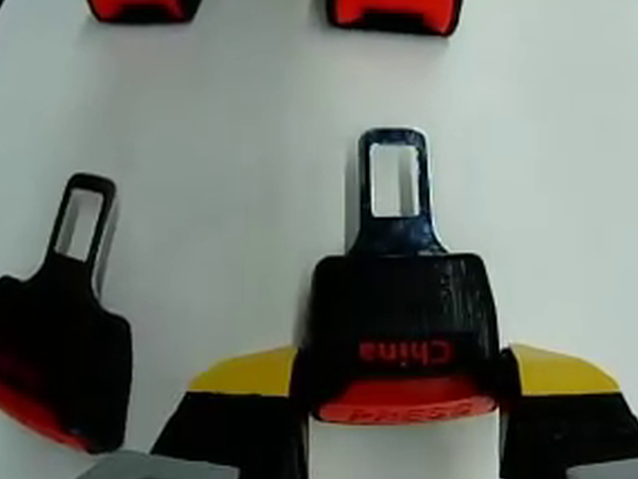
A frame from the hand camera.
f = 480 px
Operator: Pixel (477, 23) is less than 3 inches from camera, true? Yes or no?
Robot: no
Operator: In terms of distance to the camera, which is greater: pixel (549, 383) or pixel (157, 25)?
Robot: Probably pixel (157, 25).
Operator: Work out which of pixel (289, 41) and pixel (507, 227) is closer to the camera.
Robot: Going with pixel (507, 227).
